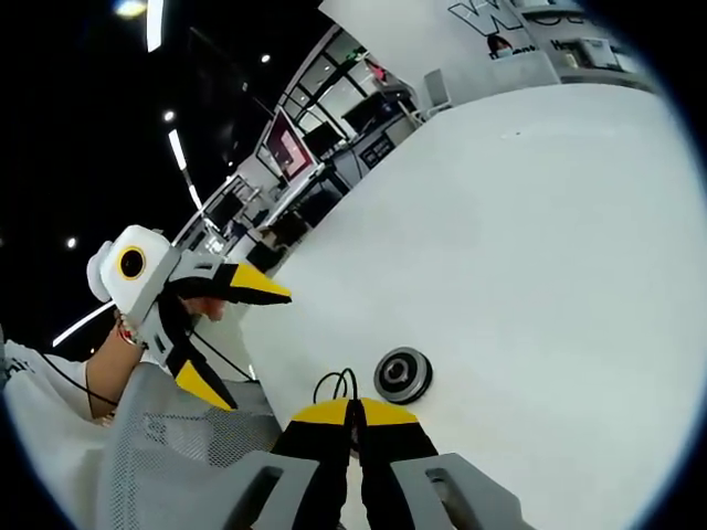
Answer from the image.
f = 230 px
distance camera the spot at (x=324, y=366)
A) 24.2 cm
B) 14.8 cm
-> A) 24.2 cm
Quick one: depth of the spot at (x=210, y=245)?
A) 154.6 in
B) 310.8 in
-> A) 154.6 in
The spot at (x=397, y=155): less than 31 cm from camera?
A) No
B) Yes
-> A) No
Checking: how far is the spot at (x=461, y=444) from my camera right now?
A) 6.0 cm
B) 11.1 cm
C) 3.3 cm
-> B) 11.1 cm
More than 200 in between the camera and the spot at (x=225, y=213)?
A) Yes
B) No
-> B) No
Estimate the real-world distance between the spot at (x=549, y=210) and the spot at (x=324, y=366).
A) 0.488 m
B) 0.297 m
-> B) 0.297 m
